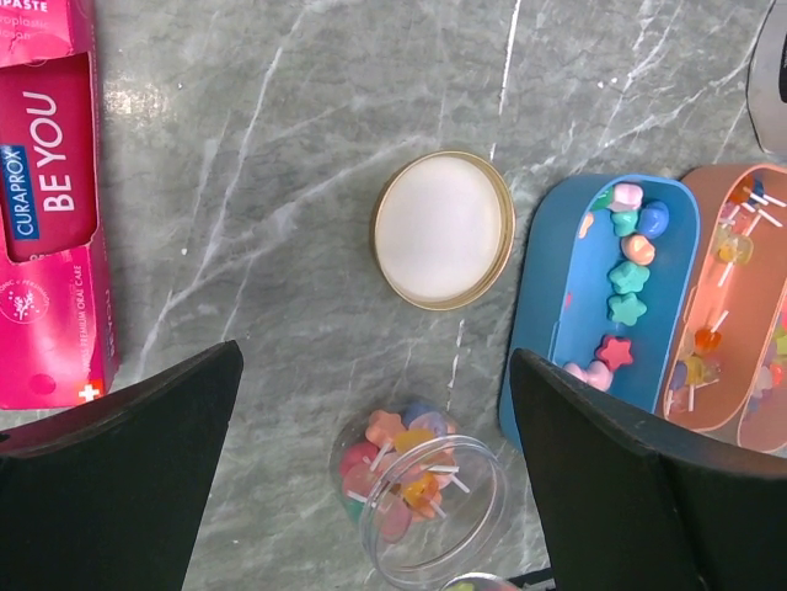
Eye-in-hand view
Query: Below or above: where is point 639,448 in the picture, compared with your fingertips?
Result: below
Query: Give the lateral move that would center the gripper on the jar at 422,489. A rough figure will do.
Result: 2 centimetres right
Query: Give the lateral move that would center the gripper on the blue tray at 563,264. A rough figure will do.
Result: 10 centimetres right
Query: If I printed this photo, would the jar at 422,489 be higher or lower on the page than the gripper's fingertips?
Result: lower
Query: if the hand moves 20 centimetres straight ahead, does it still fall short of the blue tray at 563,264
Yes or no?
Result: no
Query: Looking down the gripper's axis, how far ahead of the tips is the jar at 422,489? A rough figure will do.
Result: 1 centimetre
